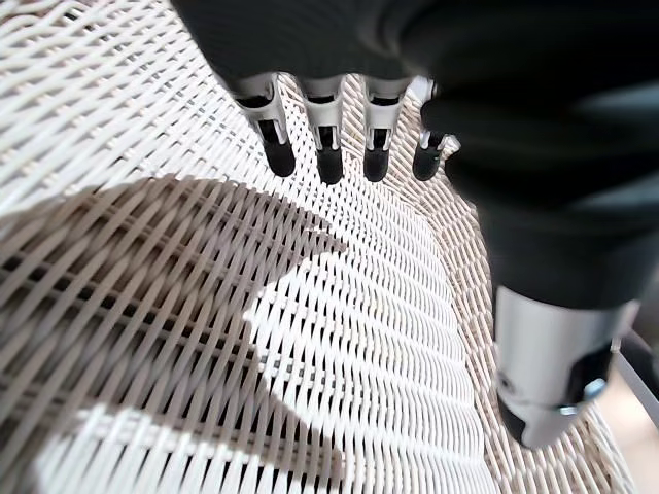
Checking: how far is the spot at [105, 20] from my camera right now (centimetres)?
Maybe 15.3 centimetres.

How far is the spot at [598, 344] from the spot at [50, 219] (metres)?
About 0.146 metres apart.

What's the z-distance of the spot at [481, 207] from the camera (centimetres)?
About 5.9 centimetres.

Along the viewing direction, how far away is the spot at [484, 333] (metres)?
Estimated at 0.243 metres.

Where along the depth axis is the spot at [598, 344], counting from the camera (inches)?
Close to 2.4 inches.

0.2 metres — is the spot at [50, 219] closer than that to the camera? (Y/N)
Y

